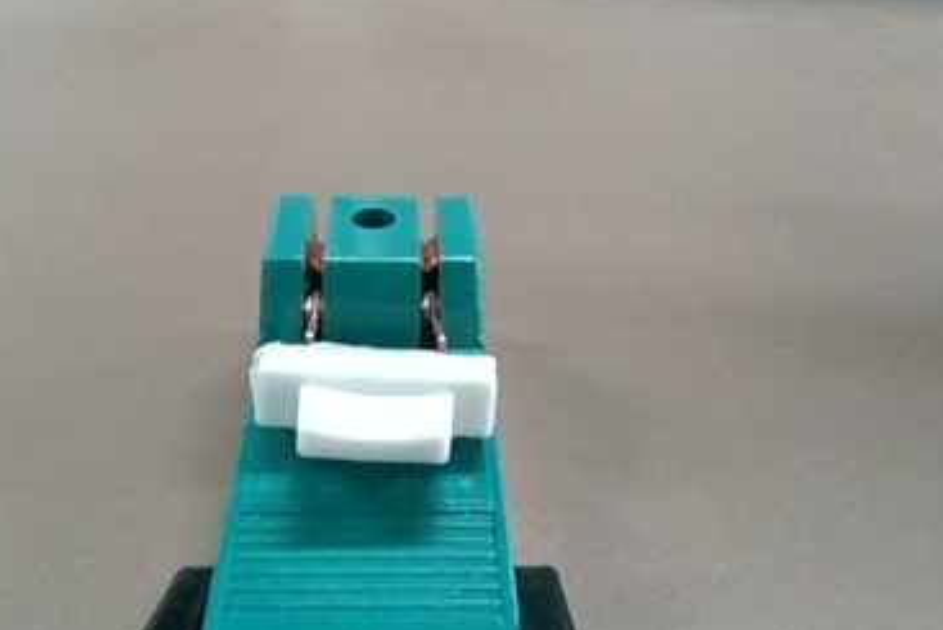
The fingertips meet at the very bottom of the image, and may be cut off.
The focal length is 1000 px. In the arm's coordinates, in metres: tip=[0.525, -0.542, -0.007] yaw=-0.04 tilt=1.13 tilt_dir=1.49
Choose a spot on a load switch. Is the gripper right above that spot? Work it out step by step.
Load switch: at (373, 425)
Spot straight below the gripper: (369, 622)
Error right in the picture ≈ -0.001 m
Error up in the picture ≈ 0.003 m
Picture right, in the arm's axes = (cos(yaw), sin(yaw)) = (cos(-0.04), sin(-0.04)) = (0.999, -0.040)
Picture up, in the arm's axes = (-sin(yaw), cos(yaw)) = (0.040, 0.999)
Move = error right × picture right + error up × picture up = -0.001 × (0.999, -0.040) + 0.003 × (0.040, 0.999) = (-0.001, 0.003) m
Target = tip + move = (0.525, -0.542) + (-0.001, 0.003) = (0.524, -0.539) m
Distance to move = √((-0.001)² + 0.003²) = 0.003 m
Lined up (within 0.02 m)? 0.003 < 0.02, so yes
